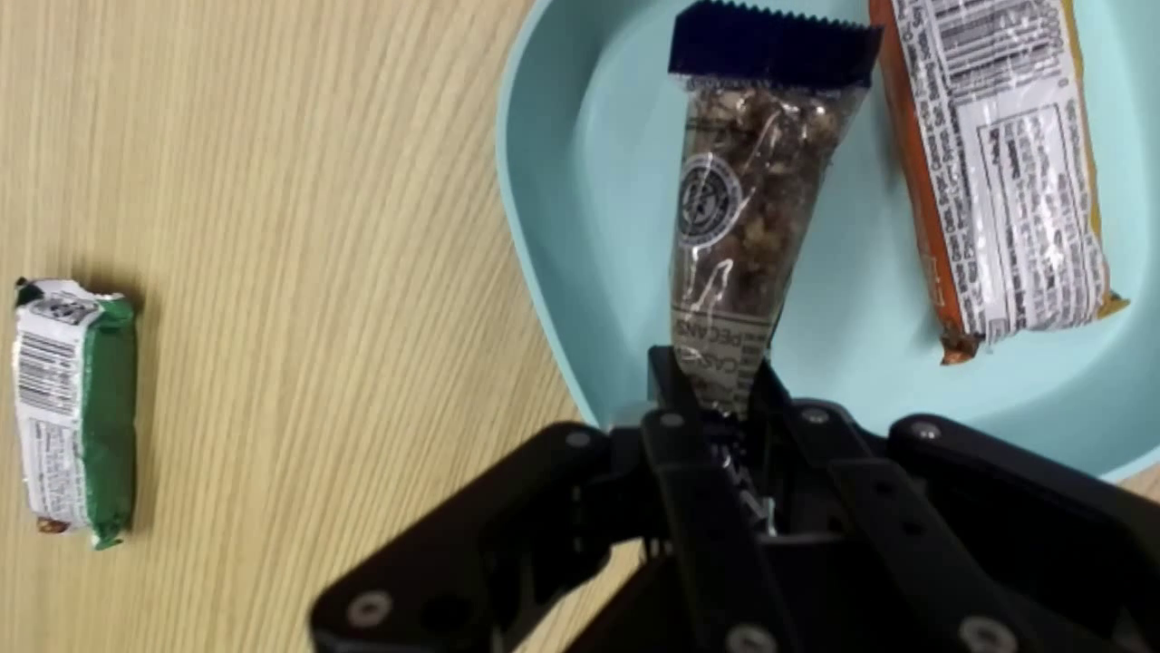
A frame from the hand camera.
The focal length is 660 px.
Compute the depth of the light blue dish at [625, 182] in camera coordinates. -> 21.7 centimeters
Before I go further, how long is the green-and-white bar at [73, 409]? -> 11.1 centimeters
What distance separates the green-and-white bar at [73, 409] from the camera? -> 27.0 centimeters
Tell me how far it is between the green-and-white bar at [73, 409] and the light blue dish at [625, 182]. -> 24.3 centimeters
